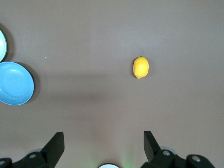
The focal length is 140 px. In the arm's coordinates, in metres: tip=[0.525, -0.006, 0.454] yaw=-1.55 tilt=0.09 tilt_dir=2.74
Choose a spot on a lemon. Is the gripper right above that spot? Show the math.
Lemon: pixel (140, 67)
Going straight down, the gripper lands at: (113, 78)
Error right in the picture: about 0.109 m
Error up in the picture: about 0.053 m
Picture right, in the arm's axes = (cos(yaw), sin(yaw)) = (cos(-1.55), sin(-1.55)) = (0.021, -1.000)
Picture up, in the arm's axes = (-sin(yaw), cos(yaw)) = (1.000, 0.021)
Move = error right * picture right + error up * picture up = 0.109 * (0.021, -1.000) + 0.053 * (1.000, 0.021) = (0.055, -0.108) m
Target = tip + move = (0.525, -0.006) + (0.055, -0.108) = (0.580, -0.114) m
Distance to move = sqrt(0.055^2 + (-0.108)^2) = 0.121 m
Lined up (within 0.02 m)? 0.121 >= 0.02, so no
